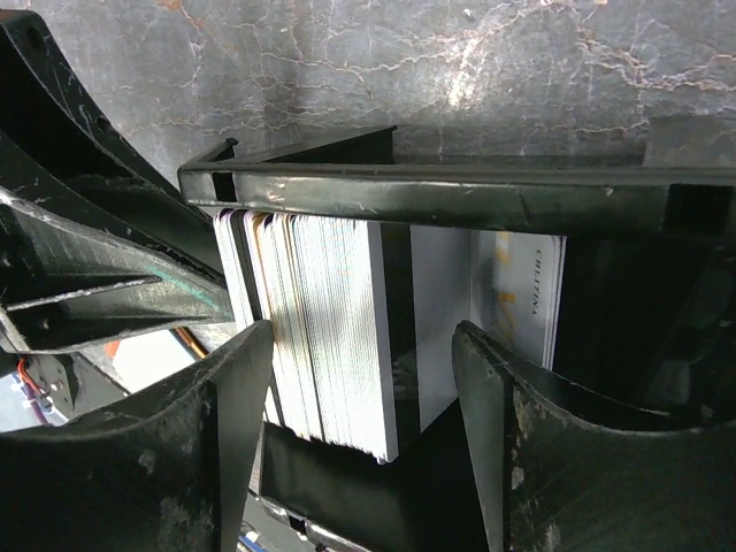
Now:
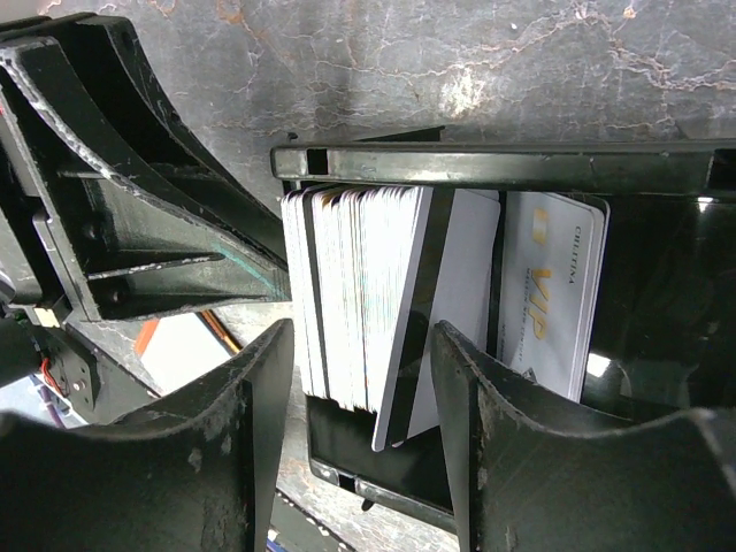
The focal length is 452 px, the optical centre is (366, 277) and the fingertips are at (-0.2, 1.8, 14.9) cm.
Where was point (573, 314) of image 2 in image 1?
[537, 347]
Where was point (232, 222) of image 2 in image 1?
[169, 240]
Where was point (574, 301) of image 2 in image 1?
[537, 334]
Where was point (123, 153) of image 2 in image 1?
[29, 173]
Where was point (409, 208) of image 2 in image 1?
[341, 233]
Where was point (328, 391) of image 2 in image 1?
[282, 419]
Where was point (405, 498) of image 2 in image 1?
[355, 545]
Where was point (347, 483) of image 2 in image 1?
[298, 524]
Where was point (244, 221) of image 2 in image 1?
[185, 237]
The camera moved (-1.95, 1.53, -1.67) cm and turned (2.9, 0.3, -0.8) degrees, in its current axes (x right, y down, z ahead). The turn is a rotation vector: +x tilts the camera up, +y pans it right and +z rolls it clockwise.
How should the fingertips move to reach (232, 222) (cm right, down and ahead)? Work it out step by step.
Match in image 1: (169, 240)
Lens distortion: small
Corrected for the turn = (169, 240) rotated by (-2.9, -0.3, 0.8) degrees = (167, 260)
Shift in x = 167 - 232 = -65 px
Pixels from centre = 167 - 366 = -199 px
Depth = (focal length × move right - pixels from centre × move ahead) / shift = (452 × (-1.95) - (-199) × (-1.67)) / (-65) = (-881.4 - 332.33) / (-65) = -1213.73 / (-65) = 18.7 cm
Right of the camera = (x - centre x) × depth / focal length = (232 - 366) × 18.7 / 452 = -5.5 cm
Down from the camera = (y - centre y) × depth / focal length = (222 - 277) × 18.7 / 452 = -2.3 cm
Offset = (right, down, depth) - fingertips = (-5.5, -2.3, 18.7) - (-0.2, 1.8, 14.9) = (-5.3, -4.1, 3.8) cm
Is that point where the fingertips would close? no
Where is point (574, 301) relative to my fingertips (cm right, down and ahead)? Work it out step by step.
Match in image 1: (537, 334)
Lens distortion: small
Corrected for the turn = (537, 334) rotated by (-2.9, -0.3, 0.8) degrees = (535, 360)
Shift in y = 360 - 301 = 59 px
Pixels from centre = 360 - 277 = 83 px
Depth = (focal length × move down - pixels from centre × move ahead) / shift = (452 × 1.53 - 83 × (-1.67)) / 59 = (691.56 - (-138.61)) / 59 = 830.17 / 59 = 14.1 cm
Right of the camera = (x - centre x) × depth / focal length = (574 - 366) × 14.1 / 452 = 6.5 cm
Down from the camera = (y - centre y) × depth / focal length = (301 - 277) × 14.1 / 452 = 0.7 cm
Offset = (right, down, depth) - fingertips = (6.5, 0.7, 14.1) - (-0.2, 1.8, 14.9) = (6.7, -1.1, -0.8) cm
Is that point where the fingertips would close? no
